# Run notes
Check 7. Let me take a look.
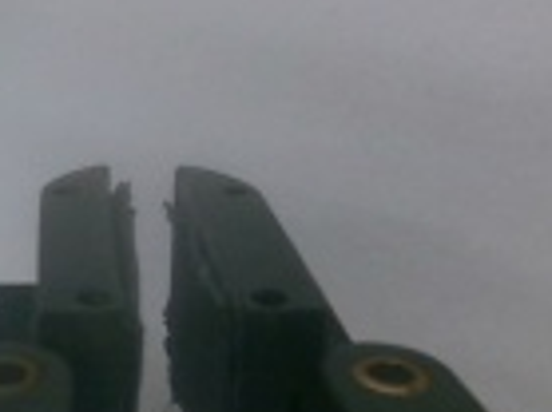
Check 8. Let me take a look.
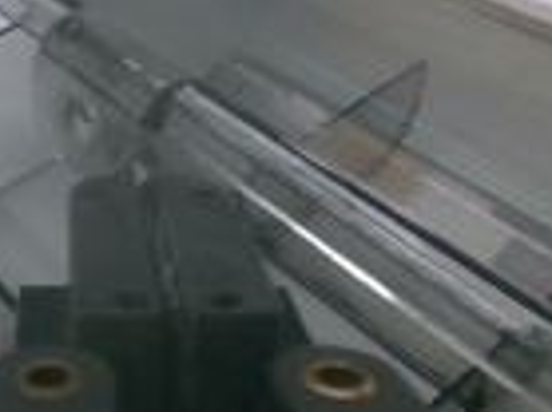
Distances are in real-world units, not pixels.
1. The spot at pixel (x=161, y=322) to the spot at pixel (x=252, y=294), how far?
9 millimetres.
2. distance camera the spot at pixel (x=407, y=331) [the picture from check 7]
131 millimetres.
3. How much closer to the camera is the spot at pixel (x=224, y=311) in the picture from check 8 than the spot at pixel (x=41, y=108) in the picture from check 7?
77 millimetres.
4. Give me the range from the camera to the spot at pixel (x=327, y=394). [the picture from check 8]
70 millimetres.
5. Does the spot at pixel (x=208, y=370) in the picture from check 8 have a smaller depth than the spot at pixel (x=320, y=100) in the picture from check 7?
Yes.
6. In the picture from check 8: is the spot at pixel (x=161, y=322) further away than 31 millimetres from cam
Yes.
